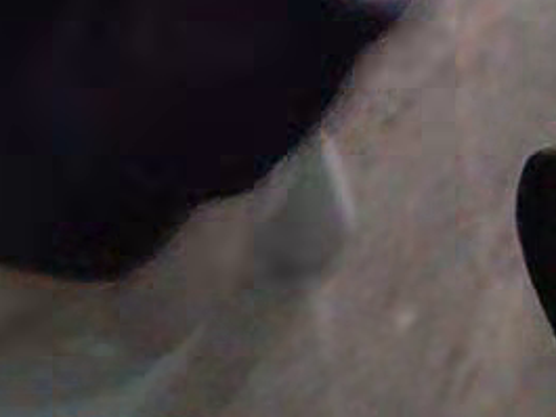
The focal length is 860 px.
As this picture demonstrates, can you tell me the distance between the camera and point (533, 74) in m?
0.742

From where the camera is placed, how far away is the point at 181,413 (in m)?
0.654

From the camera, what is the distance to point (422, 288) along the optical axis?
0.682 metres

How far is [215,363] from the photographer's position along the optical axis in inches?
26.13

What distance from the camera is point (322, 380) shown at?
0.661m

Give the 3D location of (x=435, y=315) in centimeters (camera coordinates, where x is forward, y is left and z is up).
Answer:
(67.6, -11.8, -8.0)

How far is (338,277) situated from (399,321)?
5.6 centimetres

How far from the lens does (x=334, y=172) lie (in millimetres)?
613

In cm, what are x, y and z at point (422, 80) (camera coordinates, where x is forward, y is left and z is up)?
(73.8, -12.3, 11.0)

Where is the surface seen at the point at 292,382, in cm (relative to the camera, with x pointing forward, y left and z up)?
(66.1, -1.0, -12.9)

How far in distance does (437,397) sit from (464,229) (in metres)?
0.131

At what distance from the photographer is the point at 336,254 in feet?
2.261

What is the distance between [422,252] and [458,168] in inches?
3.08

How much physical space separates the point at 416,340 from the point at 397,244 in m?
0.075

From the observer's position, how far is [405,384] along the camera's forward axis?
66.2cm

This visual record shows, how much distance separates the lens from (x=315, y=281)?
684 millimetres
